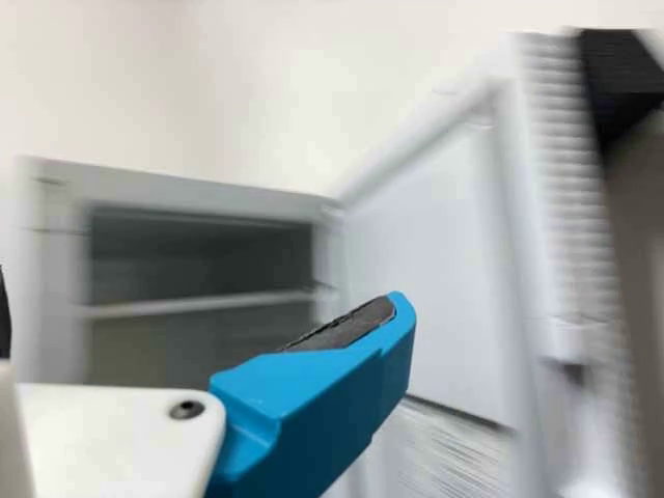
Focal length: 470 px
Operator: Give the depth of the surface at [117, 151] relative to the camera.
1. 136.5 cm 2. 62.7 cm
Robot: 2.
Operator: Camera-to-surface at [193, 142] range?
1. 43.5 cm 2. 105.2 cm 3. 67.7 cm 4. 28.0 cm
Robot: 3.
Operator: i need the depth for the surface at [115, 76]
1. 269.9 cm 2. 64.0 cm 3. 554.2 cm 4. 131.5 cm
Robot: 2.
